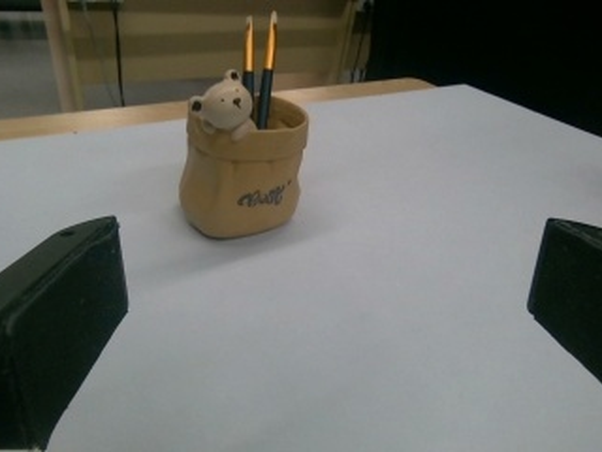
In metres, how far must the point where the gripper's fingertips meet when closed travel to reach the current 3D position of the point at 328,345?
0.118

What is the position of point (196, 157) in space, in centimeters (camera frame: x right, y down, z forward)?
(-6.5, -4.3, 25.0)

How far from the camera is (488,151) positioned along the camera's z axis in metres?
0.465

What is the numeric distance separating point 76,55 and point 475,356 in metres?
1.569

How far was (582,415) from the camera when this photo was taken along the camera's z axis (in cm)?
20.5

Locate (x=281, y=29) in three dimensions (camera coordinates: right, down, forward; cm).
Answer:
(-8.4, -82.0, 169.0)

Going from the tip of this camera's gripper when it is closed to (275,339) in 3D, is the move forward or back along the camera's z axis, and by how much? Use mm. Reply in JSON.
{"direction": "forward", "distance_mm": 101}

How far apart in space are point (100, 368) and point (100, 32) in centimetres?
149.1

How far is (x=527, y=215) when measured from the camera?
0.359 metres

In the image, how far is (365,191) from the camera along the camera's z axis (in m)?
0.355

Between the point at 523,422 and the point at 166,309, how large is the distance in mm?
186

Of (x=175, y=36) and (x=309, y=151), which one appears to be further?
(x=175, y=36)

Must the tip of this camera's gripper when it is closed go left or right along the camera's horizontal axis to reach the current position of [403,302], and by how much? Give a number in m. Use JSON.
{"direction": "right", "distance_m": 0.057}

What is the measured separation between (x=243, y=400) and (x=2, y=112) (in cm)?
235.7

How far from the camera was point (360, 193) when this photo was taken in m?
0.352

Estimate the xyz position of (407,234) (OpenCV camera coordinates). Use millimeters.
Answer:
(80, 6, 311)

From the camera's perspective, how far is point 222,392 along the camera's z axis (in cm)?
18.5

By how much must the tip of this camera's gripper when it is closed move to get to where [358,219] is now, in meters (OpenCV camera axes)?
(0.038, -0.011, 0.204)

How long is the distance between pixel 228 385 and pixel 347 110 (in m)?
0.400

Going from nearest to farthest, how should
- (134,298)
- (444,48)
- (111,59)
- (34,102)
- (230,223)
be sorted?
(134,298) → (230,223) → (444,48) → (111,59) → (34,102)

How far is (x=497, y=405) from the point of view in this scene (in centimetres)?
20.2

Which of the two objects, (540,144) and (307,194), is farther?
(540,144)

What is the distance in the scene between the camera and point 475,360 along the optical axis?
223mm

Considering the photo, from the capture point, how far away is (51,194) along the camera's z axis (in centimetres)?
28.7

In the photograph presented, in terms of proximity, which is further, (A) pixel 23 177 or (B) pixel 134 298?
(A) pixel 23 177

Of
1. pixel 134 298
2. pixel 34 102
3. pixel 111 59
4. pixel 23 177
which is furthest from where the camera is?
pixel 34 102

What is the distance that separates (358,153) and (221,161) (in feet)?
0.679
